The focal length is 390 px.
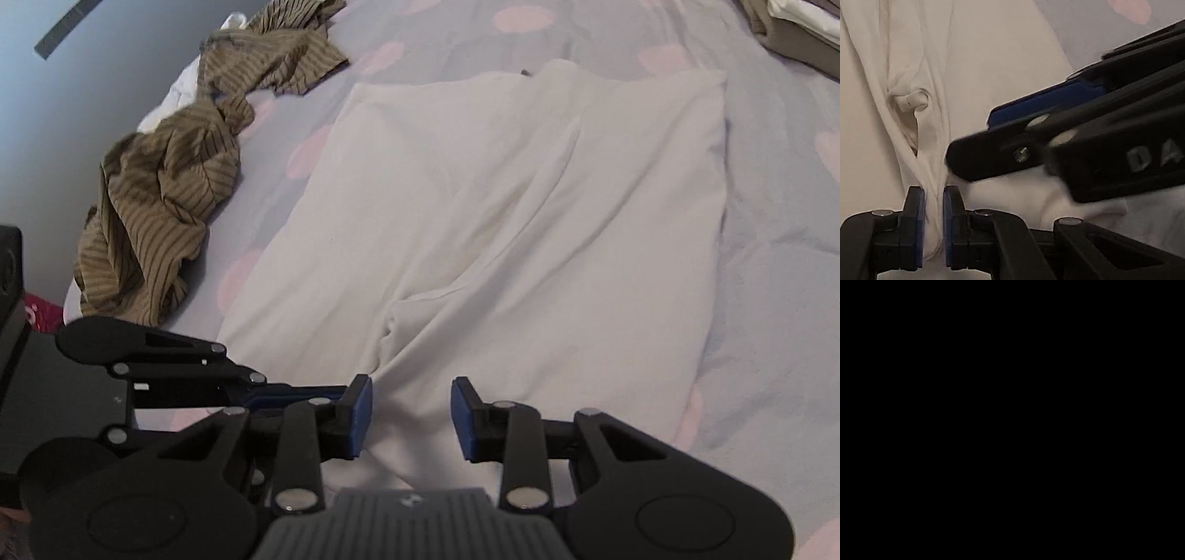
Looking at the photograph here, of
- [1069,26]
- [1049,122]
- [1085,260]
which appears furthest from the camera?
[1069,26]

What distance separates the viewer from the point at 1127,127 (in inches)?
3.45

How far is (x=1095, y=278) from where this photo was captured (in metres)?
0.08

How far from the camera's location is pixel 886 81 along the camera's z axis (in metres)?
0.20

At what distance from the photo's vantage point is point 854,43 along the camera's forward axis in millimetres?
213

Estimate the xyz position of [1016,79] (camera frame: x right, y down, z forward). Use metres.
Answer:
(0.003, -0.039, 0.252)

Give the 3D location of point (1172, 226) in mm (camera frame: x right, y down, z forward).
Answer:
(126, 68, 278)

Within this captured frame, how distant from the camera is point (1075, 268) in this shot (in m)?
0.09

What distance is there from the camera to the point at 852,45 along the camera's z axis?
0.712 ft

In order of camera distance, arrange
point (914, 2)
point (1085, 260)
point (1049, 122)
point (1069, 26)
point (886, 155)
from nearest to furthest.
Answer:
1. point (1085, 260)
2. point (1049, 122)
3. point (886, 155)
4. point (914, 2)
5. point (1069, 26)

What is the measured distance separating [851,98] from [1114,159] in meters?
0.16

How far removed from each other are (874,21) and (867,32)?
11 millimetres

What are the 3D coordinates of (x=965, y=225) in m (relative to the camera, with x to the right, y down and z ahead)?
(-0.014, 0.026, 0.115)

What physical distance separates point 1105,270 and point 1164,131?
0.03 meters

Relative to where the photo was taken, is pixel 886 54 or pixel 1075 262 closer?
pixel 1075 262

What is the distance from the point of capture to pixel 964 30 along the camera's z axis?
0.818 ft

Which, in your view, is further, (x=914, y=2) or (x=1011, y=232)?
(x=914, y=2)

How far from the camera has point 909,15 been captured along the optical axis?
8.80 inches

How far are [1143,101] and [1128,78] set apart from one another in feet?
0.22

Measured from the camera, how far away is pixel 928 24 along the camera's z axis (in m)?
0.23

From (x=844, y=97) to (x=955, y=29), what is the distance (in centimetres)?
8.7

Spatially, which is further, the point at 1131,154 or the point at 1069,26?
the point at 1069,26

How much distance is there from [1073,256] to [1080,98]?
85 millimetres
